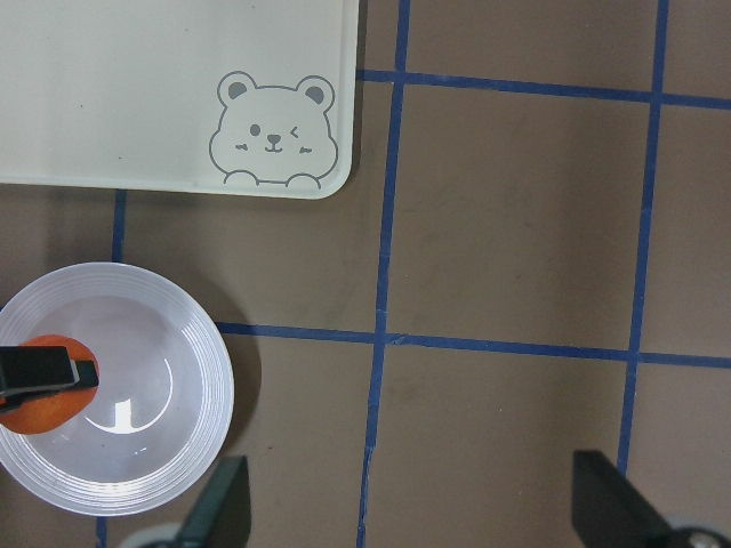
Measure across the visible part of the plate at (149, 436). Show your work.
Physical size ≈ 22.6 cm
Opposite edges: (116, 264), (116, 515)
Apparent size = 515 − 264 = 251 px
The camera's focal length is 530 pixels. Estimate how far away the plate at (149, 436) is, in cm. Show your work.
Distance = focal length × physical size / apparent size = 530 × 22.6 / 251 = 47.7 cm
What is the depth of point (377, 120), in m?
0.483
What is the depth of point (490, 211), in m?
0.489
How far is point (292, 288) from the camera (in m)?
0.489
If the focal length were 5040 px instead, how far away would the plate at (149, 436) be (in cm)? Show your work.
Distance = focal length × physical size / apparent size = 5040 × 22.6 / 251 = 453.8 cm
